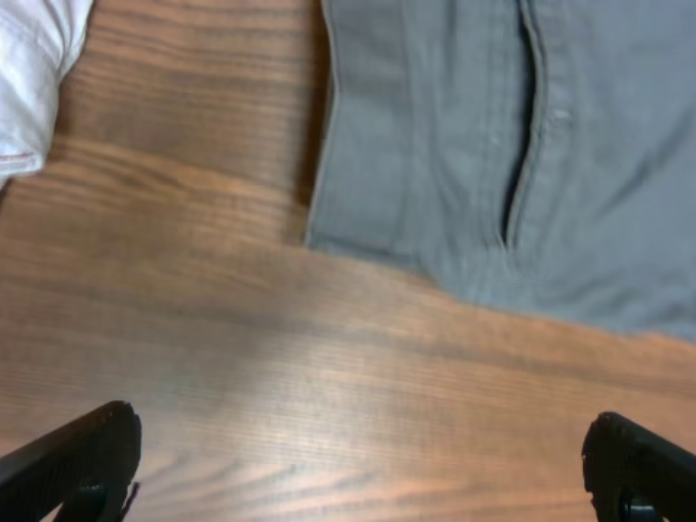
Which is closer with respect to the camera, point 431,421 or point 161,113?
point 161,113

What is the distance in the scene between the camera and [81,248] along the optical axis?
236 millimetres

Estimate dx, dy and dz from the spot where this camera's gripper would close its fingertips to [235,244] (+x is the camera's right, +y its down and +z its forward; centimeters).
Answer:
(-6.1, -4.3, 15.1)

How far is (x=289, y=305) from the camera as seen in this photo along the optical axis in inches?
10.14

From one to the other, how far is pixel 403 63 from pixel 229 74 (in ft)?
0.283

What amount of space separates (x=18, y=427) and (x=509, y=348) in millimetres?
275

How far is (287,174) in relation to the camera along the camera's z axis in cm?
24.2

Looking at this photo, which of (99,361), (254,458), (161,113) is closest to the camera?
(161,113)

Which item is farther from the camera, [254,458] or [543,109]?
[254,458]

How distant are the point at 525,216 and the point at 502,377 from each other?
0.100 metres

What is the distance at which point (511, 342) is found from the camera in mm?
282

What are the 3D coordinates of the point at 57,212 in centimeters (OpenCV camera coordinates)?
(-13.9, -2.3, 23.0)

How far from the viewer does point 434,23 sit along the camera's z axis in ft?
0.774

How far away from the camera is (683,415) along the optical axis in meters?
0.314

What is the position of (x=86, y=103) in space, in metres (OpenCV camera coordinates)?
(-0.121, -0.073, 0.222)

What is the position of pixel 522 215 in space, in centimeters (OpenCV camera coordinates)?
(10.0, -2.6, 26.5)

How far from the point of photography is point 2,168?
198 millimetres

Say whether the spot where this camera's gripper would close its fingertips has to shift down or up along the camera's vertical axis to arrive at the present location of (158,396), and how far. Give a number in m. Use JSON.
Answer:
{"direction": "down", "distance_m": 0.040}

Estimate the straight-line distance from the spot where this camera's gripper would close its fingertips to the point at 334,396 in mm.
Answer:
184

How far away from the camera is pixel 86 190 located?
0.755ft

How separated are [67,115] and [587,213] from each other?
278 millimetres

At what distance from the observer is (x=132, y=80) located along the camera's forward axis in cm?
22.3

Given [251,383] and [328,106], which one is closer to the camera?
[328,106]

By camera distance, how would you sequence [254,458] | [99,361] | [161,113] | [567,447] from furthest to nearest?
[567,447] → [254,458] → [99,361] → [161,113]

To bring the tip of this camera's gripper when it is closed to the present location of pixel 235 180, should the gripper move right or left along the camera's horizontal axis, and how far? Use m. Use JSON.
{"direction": "left", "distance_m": 0.059}

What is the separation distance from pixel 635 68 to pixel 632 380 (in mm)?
194

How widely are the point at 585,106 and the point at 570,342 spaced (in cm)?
14.1
